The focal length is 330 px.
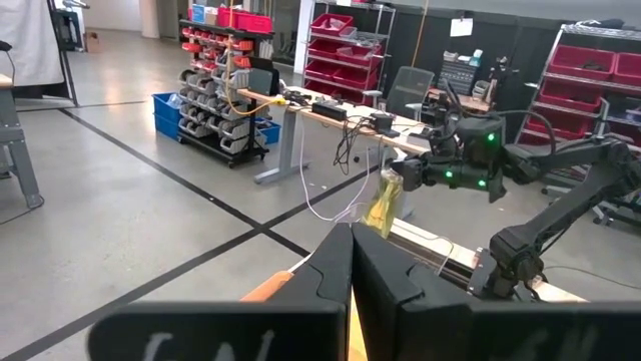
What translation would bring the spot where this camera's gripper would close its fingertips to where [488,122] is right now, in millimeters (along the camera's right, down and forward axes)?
(271, -122, 439)

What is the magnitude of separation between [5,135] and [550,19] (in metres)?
5.308

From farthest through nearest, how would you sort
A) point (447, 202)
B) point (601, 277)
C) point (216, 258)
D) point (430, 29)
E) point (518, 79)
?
point (430, 29), point (518, 79), point (447, 202), point (601, 277), point (216, 258)

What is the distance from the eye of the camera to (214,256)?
1987 millimetres

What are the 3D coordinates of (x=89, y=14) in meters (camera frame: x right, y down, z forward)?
(-4.855, -3.507, 6.664)

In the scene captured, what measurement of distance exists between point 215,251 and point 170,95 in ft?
8.034

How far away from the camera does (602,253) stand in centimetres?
272.9

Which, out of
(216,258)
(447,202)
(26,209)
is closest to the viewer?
(216,258)

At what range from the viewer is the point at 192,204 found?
97.68 inches

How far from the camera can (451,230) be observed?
2669 millimetres

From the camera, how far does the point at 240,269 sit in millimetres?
1921

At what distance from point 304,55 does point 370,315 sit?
5818 millimetres

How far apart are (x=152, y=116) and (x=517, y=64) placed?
469.5cm

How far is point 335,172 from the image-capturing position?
338.5cm

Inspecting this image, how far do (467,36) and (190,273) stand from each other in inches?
179.09

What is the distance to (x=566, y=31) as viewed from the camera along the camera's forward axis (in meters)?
3.734

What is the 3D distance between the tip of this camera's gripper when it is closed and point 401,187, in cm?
61.8

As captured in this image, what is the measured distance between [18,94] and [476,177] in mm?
5091

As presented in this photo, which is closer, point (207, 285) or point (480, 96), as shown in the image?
point (207, 285)

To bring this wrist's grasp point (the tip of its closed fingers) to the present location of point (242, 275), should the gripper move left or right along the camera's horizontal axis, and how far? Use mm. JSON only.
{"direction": "left", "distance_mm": 474}

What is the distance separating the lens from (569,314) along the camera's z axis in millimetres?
35

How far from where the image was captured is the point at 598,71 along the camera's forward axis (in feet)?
11.589

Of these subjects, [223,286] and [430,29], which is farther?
[430,29]

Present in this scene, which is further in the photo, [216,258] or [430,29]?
[430,29]

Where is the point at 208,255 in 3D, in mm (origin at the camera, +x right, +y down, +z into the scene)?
(-703, 441, 1988)

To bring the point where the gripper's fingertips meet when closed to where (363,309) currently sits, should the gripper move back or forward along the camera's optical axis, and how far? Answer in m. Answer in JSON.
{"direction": "back", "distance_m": 0.020}

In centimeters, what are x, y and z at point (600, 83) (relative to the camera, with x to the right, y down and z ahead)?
(302.6, -108.6, 349.8)
